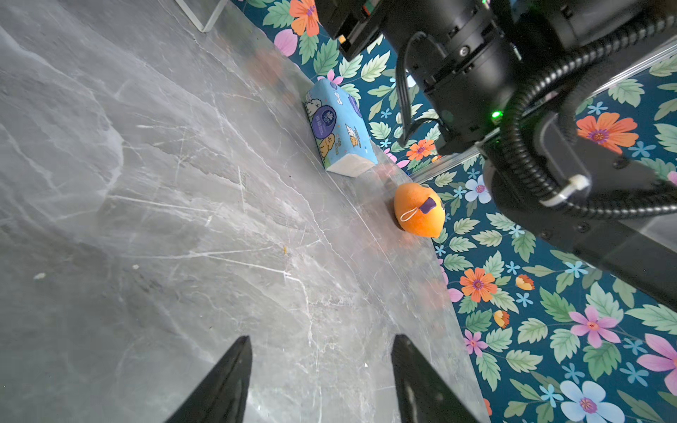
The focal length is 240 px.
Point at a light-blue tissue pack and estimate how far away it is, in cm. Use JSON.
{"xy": [337, 128], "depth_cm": 36.4}
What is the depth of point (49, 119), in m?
0.148
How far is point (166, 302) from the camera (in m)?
0.158
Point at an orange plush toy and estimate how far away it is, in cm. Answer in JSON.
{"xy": [417, 212], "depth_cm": 47.5}
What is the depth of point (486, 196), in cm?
70.7
